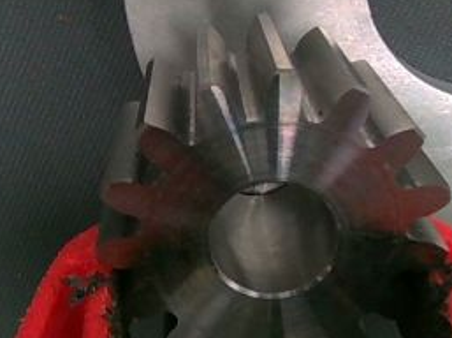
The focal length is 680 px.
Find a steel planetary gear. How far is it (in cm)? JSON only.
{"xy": [296, 224], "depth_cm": 8.5}
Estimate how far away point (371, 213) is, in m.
0.078
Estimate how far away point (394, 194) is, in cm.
7.7
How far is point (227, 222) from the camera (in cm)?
8.5
